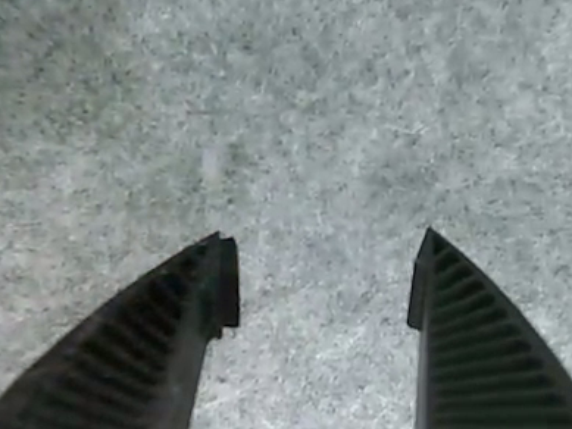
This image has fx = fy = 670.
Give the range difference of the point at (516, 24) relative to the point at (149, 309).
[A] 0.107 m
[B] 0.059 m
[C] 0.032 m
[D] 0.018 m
[C]

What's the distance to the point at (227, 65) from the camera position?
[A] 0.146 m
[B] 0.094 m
[A]

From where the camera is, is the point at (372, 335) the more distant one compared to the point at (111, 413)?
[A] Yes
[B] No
[A]

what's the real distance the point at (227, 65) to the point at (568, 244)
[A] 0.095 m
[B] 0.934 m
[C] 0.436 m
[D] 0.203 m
[A]

